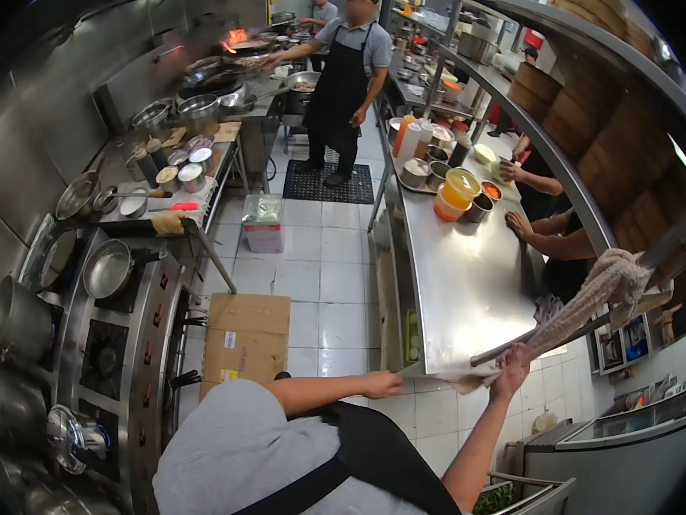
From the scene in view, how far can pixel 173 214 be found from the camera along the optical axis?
84.1cm

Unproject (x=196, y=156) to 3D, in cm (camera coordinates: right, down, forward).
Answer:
(-61.8, -44.0, 93.9)

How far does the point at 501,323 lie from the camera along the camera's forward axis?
737 mm

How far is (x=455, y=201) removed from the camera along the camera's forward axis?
2.950 feet

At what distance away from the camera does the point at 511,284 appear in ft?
2.670

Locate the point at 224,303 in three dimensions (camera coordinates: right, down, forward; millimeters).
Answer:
(-727, 275, 1486)

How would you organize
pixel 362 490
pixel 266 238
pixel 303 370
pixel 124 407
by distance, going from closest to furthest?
pixel 362 490 → pixel 124 407 → pixel 303 370 → pixel 266 238

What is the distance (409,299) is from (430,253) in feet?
0.931

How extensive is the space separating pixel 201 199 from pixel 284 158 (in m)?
1.257

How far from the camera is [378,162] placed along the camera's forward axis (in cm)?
229.6

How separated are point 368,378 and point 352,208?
1554 millimetres

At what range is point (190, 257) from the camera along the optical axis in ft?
4.535

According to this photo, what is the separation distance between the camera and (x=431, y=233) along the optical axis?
3.004 feet

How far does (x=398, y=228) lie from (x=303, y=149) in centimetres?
134.0

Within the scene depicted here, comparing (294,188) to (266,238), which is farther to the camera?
(294,188)

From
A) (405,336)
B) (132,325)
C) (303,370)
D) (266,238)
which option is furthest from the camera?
(266,238)

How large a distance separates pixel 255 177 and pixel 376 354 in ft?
4.730

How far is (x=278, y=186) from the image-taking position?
1950mm

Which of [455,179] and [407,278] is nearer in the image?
[455,179]

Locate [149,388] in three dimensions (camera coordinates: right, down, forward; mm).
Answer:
(-751, 504, 719)

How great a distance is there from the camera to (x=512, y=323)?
73.1 cm

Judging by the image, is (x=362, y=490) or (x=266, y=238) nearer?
(x=362, y=490)

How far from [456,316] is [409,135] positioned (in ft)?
2.372
